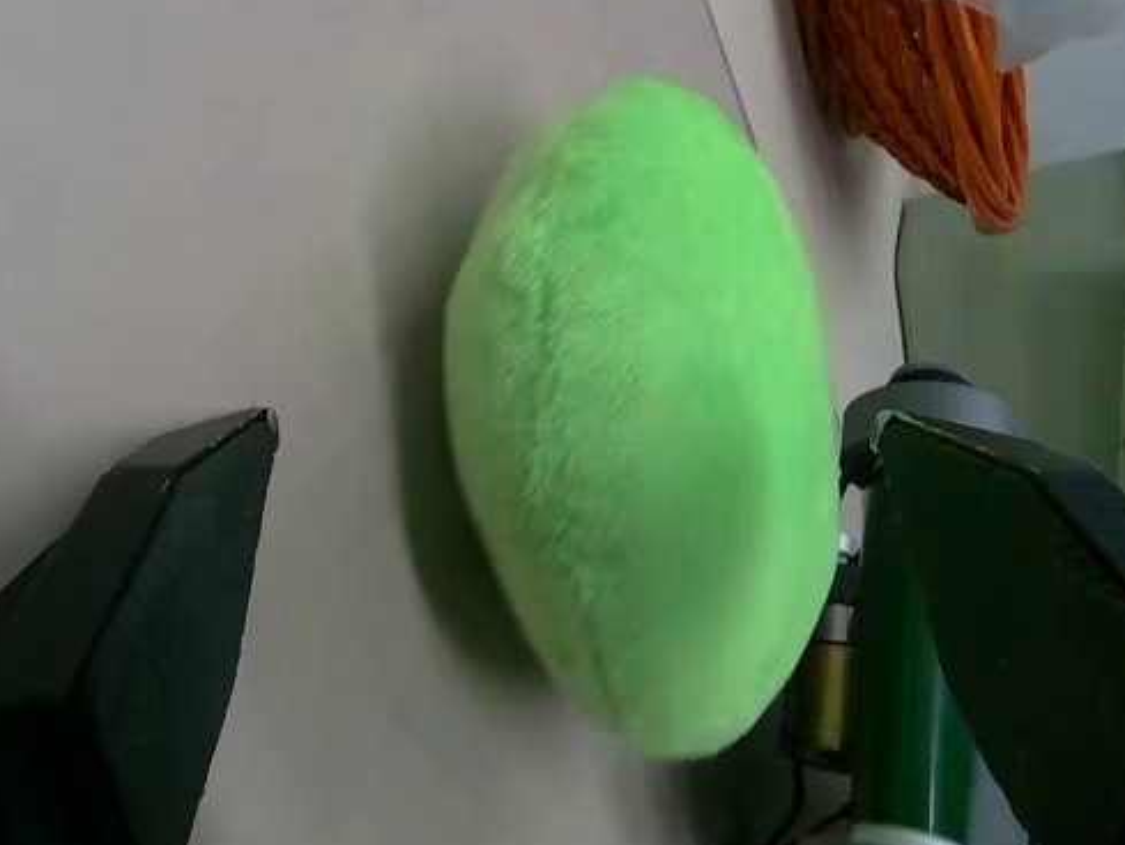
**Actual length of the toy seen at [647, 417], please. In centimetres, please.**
9.1

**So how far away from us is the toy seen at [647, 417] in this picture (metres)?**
0.112

